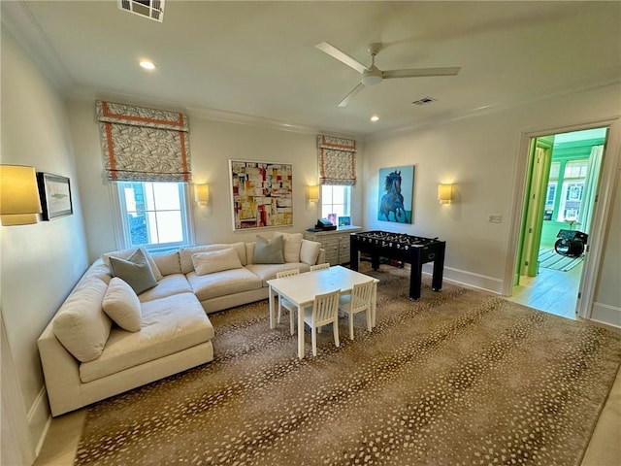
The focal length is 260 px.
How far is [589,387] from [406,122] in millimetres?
4296

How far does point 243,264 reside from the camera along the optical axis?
4.23 metres

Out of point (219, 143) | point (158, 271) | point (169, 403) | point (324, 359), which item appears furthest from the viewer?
point (219, 143)

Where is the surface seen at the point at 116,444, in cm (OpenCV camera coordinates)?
(-126, 137, 166)

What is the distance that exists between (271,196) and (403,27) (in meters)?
3.23

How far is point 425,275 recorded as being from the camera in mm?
4906

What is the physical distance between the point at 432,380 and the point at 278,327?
1.65 metres

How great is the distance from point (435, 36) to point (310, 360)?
3.08m

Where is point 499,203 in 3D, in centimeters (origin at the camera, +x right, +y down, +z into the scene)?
(285, -45, 386)

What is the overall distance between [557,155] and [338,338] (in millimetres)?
8055

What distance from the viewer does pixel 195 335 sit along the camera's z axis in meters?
2.27

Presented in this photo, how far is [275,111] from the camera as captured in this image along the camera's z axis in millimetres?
4078

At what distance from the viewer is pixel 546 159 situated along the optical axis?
4352 millimetres

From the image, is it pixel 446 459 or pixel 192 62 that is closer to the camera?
pixel 446 459

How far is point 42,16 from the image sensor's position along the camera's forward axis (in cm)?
188

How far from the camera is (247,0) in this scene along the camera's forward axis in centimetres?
175

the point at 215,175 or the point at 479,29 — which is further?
the point at 215,175

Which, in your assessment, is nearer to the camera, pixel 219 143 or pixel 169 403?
pixel 169 403

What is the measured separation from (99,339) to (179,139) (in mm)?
2913

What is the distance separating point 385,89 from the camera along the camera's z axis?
324 cm

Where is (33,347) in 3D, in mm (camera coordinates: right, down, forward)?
(-1955, 805, 1804)

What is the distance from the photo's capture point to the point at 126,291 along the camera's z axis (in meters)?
2.38

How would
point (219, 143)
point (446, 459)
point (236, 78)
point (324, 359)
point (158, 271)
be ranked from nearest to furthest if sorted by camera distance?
point (446, 459), point (324, 359), point (236, 78), point (158, 271), point (219, 143)
